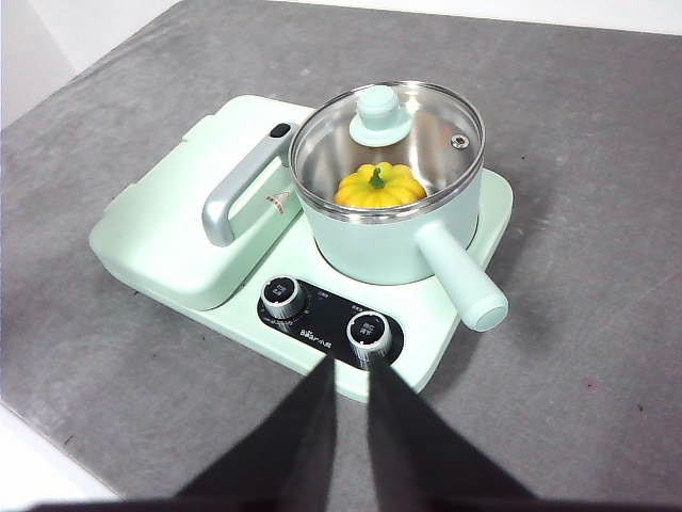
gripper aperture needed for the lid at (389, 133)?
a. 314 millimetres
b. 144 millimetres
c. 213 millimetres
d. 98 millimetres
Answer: d.
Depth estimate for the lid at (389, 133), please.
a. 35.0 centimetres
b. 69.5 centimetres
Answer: a.
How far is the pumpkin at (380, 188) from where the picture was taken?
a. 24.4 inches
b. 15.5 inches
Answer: b.
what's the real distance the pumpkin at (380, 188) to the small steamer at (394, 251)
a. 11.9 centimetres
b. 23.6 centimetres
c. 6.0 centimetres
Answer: c.
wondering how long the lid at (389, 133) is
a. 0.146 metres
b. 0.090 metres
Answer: a.
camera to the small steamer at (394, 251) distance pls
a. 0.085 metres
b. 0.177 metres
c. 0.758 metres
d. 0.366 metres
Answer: d.
